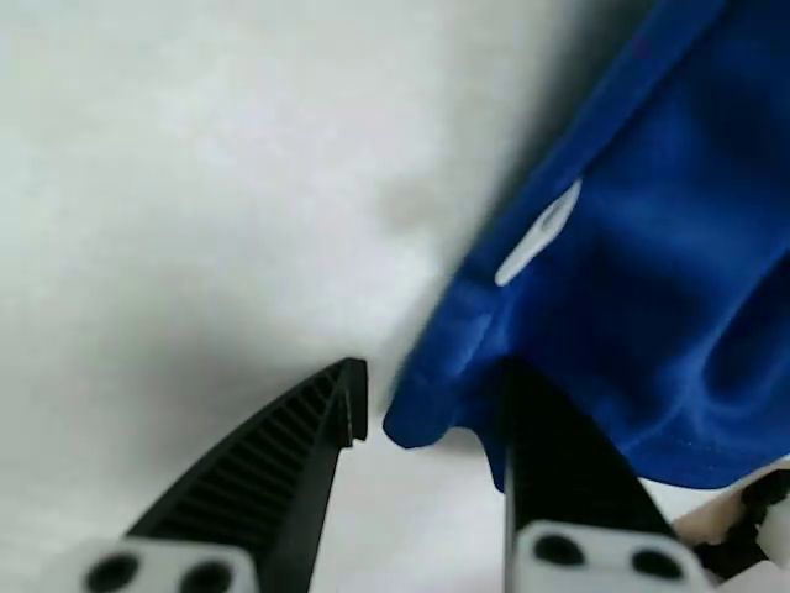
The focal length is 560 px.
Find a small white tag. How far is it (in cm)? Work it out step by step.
Location: (549, 222)
Edges: (500, 285), (580, 185)
Span in pixels = √((580 - 500)² + (285 - 185)²) = 128 px
Physical span ≈ 2.4 cm
Distance = focal length · physical span / span in pixels = 560 · 2.4 / 128 = 10.5 cm
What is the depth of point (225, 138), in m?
0.085
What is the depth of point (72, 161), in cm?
8.4
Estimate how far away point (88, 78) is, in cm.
7.8
